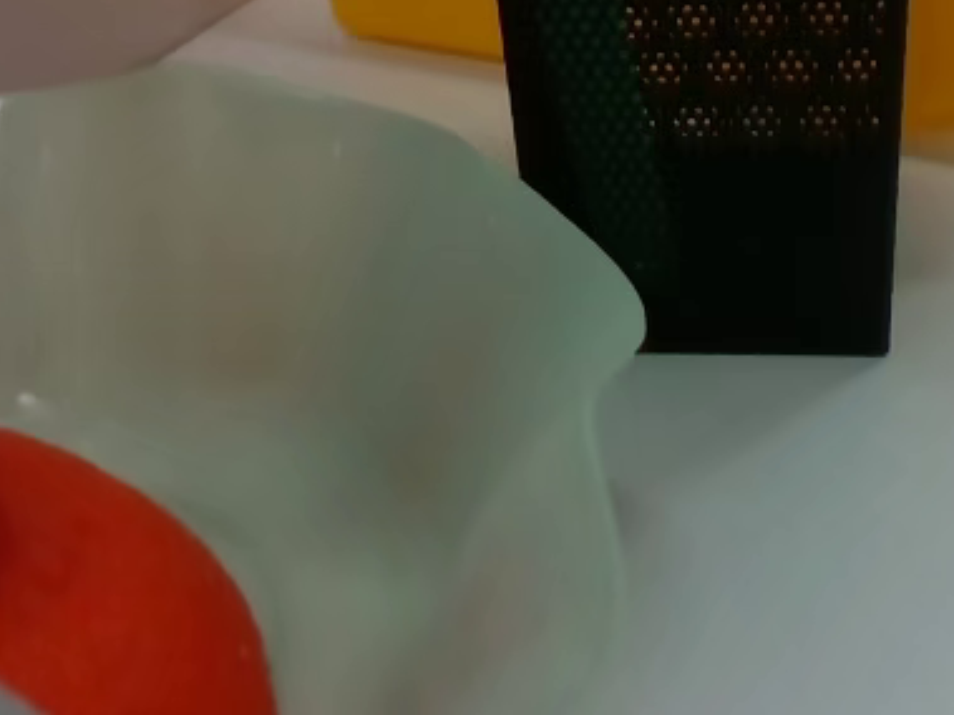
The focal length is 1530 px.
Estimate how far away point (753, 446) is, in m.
0.288
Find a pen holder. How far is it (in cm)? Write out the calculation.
Position in the image: (713, 56)
Edge pixels: (504, 55), (904, 55)
Size in the image = 904 − 504 = 400 px
Physical size ≈ 7.0 cm
Distance from the camera = focal length × physical size ÷ size in the image = 1530 × 7.0 ÷ 400 = 26.8 cm
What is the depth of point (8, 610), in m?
0.195
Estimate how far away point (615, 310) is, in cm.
23.5
